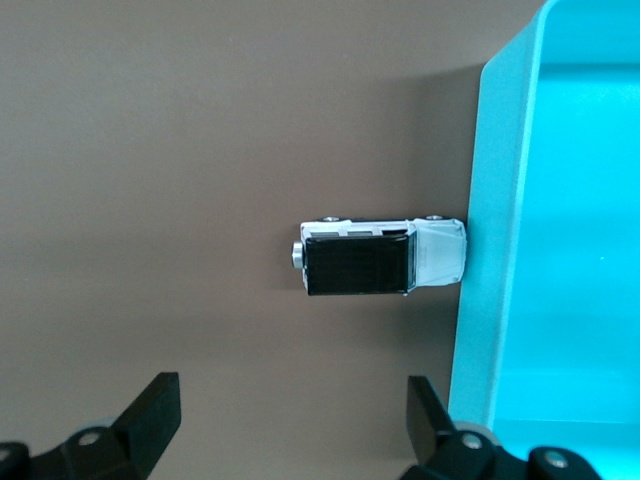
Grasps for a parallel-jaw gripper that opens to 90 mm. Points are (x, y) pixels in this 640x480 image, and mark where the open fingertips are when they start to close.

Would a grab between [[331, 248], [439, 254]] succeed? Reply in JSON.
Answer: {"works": false, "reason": "too_narrow"}

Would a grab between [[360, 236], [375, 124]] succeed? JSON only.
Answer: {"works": false, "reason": "finger_hits_object"}

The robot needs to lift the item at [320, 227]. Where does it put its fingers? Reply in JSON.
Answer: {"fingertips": [[371, 298], [381, 202]]}

